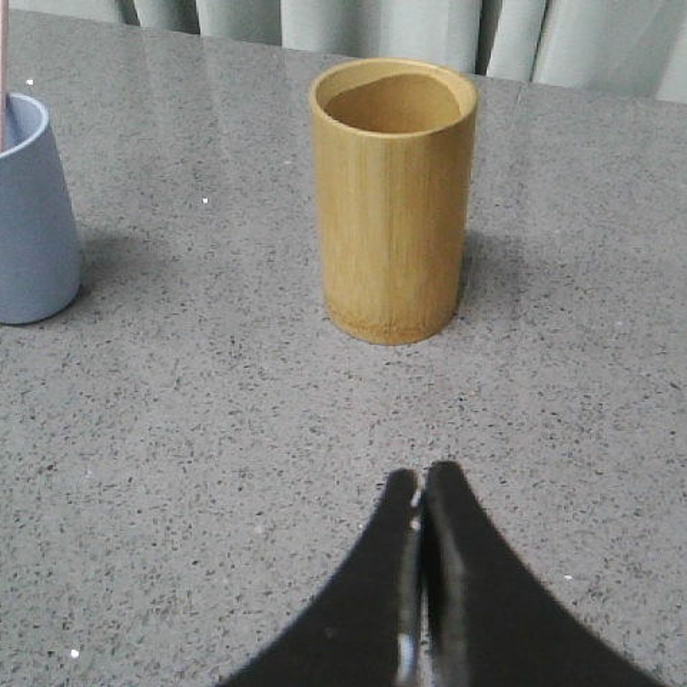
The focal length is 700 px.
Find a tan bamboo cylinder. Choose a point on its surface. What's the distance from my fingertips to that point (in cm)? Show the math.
Where the fingertips would meet: pixel (438, 520), depth ≈ 11.7 cm
Tan bamboo cylinder: pixel (391, 120), depth ≈ 37.6 cm
Ahead = object depth - fingertip depth = 37.6 - 11.7 = 25.9 cm
Right of the fingertips ≈ -1.8 cm
Down from the fingertips ≈ -14.1 cm
Straight-line distance = √(ahead² + right² + down²) = √(25.9² + (-1.8)² + (-14.1)²) = 29.5 cm
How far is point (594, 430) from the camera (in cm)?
35.6
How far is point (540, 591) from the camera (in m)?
0.076
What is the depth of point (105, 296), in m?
0.409
